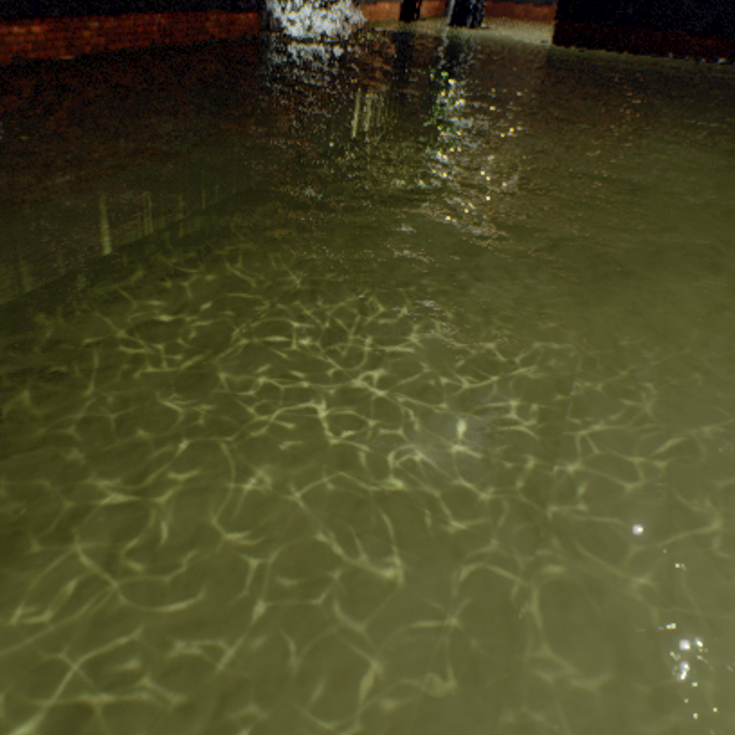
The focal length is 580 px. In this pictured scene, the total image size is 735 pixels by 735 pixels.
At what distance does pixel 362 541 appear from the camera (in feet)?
21.6

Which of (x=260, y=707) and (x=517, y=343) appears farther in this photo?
(x=517, y=343)

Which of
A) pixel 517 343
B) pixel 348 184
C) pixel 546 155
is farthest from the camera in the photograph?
pixel 546 155

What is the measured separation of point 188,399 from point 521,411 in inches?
189

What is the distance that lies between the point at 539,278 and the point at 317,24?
776cm

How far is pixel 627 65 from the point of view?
14.4 m

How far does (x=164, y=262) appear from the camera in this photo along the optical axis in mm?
9788

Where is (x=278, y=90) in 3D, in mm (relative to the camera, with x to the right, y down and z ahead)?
(-2088, -6380, 12573)

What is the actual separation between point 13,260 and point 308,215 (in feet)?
23.2

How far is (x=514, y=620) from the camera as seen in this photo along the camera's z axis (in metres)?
6.05

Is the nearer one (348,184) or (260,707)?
(260,707)

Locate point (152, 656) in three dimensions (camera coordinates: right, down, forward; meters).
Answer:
(-1.99, 2.61, 5.28)

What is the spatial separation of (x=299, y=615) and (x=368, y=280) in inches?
278

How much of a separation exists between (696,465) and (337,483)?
4335mm

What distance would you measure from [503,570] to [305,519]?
2156mm

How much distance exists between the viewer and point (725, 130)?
14.5 meters

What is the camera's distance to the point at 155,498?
6.63 metres

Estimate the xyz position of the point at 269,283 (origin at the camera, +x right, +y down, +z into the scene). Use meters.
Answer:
(-1.90, -1.61, 10.61)

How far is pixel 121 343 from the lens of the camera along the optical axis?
8.22 meters

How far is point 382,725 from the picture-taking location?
5176 millimetres

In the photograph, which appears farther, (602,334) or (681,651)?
(602,334)

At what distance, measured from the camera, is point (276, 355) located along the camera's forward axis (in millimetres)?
9163

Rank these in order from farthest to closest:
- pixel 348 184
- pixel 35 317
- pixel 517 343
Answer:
pixel 348 184, pixel 517 343, pixel 35 317
